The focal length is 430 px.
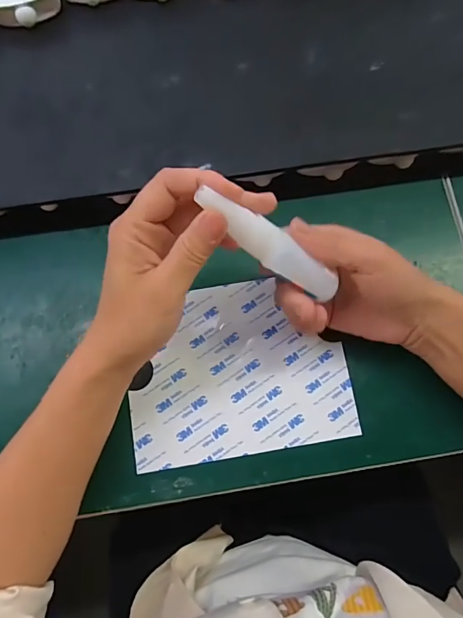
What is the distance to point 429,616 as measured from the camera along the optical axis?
0.226m

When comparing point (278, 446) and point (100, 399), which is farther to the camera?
point (278, 446)

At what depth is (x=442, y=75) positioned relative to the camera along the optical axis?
35.0 centimetres

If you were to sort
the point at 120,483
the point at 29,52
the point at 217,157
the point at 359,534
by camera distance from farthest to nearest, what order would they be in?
the point at 359,534
the point at 29,52
the point at 217,157
the point at 120,483

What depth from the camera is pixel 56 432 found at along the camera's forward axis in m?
0.264

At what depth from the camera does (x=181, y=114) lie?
0.359 metres

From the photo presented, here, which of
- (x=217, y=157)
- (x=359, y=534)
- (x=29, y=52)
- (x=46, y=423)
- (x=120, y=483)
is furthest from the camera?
(x=359, y=534)

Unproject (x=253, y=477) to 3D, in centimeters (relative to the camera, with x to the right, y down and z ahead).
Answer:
(1.7, 12.8, 31.3)

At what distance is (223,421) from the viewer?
32.6 centimetres

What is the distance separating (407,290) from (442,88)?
18.8 cm

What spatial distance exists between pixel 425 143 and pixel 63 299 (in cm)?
32.0

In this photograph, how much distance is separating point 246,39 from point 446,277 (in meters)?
0.267

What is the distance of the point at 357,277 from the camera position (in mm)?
274

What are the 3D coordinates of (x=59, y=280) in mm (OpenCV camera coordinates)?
(-144, -22, 360)

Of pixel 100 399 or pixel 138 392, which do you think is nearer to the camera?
pixel 100 399

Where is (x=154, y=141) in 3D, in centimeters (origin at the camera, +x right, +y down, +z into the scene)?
(-6.1, -13.2, 35.0)

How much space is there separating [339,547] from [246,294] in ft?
1.096

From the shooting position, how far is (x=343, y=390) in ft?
1.084

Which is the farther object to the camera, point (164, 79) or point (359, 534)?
point (359, 534)

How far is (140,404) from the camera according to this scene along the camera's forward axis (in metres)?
0.330

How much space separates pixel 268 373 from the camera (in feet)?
1.099

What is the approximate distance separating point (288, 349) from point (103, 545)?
39.7 cm

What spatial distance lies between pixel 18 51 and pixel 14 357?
26.6 centimetres
